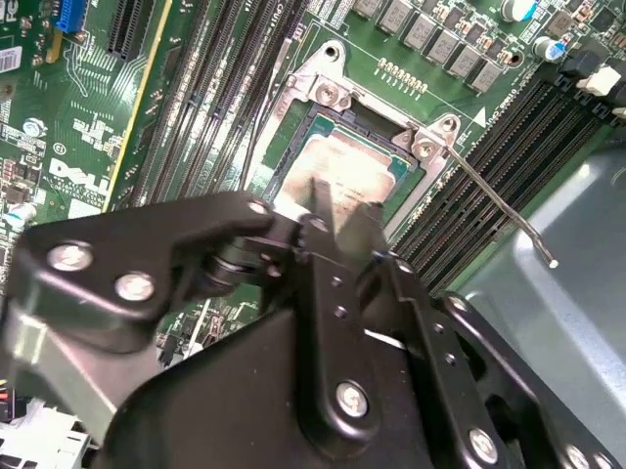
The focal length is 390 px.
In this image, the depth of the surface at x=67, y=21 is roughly 12.8 centimetres.
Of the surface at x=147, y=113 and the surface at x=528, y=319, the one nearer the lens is the surface at x=147, y=113.
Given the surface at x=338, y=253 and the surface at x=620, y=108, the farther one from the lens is the surface at x=620, y=108.
